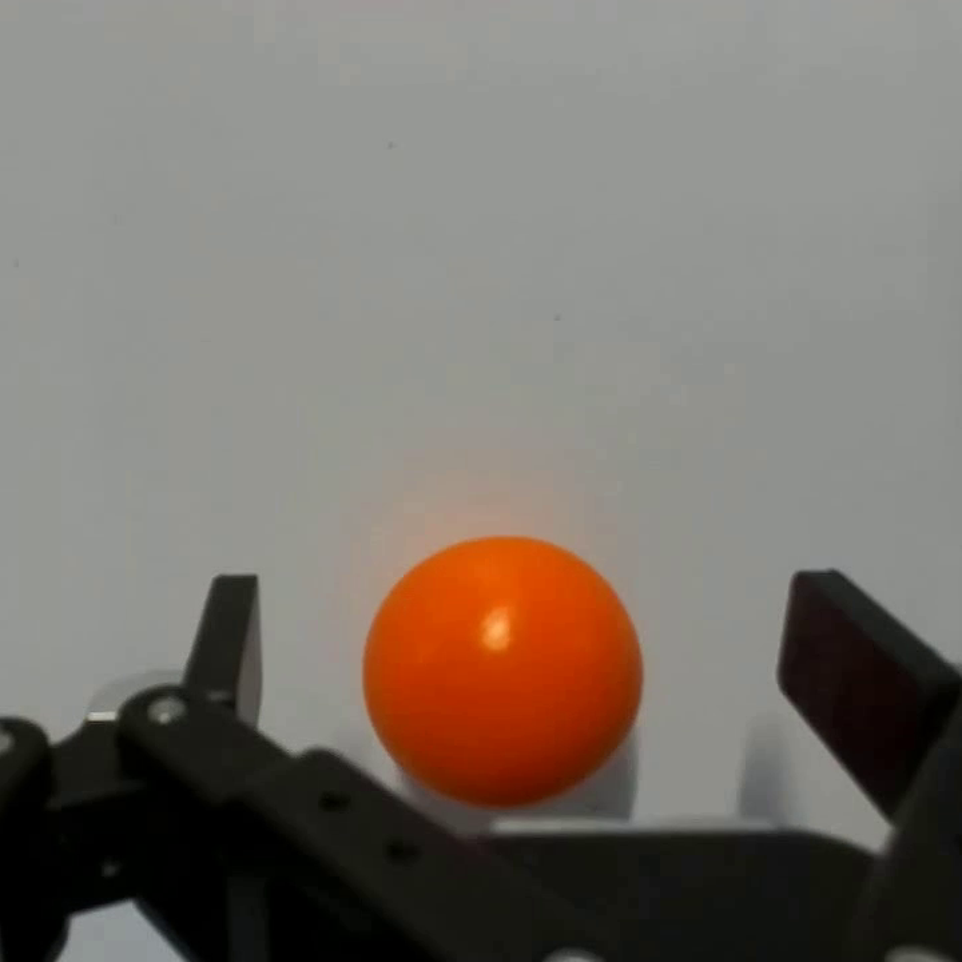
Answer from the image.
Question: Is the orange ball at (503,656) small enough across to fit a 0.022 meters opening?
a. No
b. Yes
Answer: a

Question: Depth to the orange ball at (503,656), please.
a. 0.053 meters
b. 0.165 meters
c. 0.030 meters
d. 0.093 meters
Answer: b

